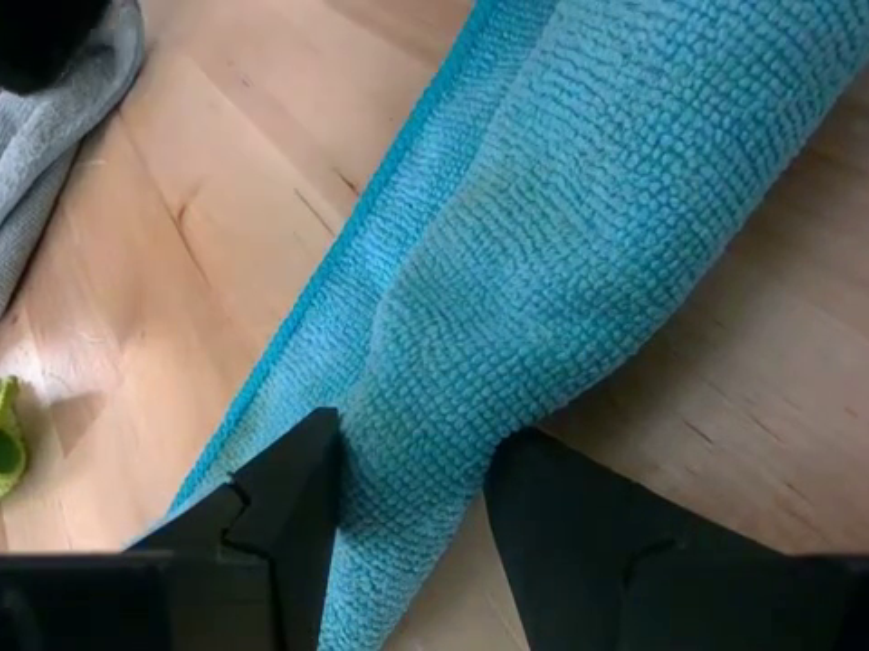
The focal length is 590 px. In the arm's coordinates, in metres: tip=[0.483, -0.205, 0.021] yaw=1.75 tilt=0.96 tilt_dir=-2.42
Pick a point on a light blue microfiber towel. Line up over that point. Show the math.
Light blue microfiber towel: pixel (614, 118)
Going straight down, the gripper lands at: (410, 433)
Offset right in the image ≈ 0.048 m
Offset up in the image ≈ 0.036 m
Image right, in the arm's axes = (cos(yaw), sin(yaw)) = (cos(1.75), sin(1.75)) = (-0.178, 0.984)
Image up, in the arm's axes = (-sin(yaw), cos(yaw)) = (-0.984, -0.178)
Move = offset right * image right + offset up * image up = 0.048 * (-0.178, 0.984) + 0.036 * (-0.984, -0.178) = (-0.044, 0.041) m
Target = tip + move = (0.483, -0.205) + (-0.044, 0.041) = (0.439, -0.164) m
Length of the move = sqrt((-0.044)^2 + 0.041^2) = 0.060 m
Lined up to begin with (within 0.02 m)? 0.060 >= 0.02, so no
